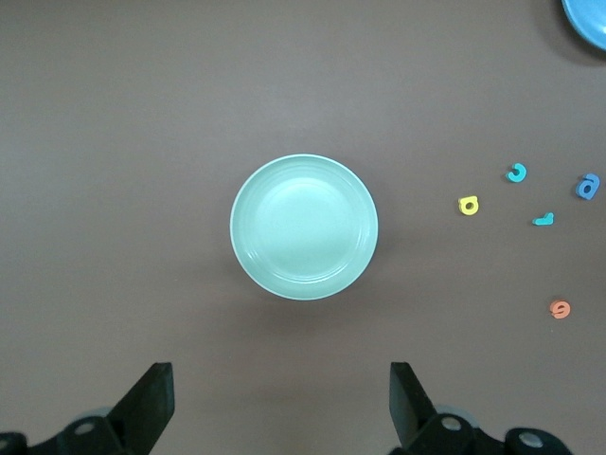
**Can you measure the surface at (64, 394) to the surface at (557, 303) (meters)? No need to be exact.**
My estimate is 0.75 m.

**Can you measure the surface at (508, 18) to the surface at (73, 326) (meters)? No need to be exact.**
My estimate is 0.74 m.

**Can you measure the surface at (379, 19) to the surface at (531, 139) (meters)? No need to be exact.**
My estimate is 0.26 m.

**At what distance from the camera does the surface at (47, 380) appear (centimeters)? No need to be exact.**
55 cm or so.

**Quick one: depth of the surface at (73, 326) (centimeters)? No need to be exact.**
Looks like 54 cm.

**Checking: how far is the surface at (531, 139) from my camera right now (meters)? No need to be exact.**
Roughly 0.50 m from the viewpoint.

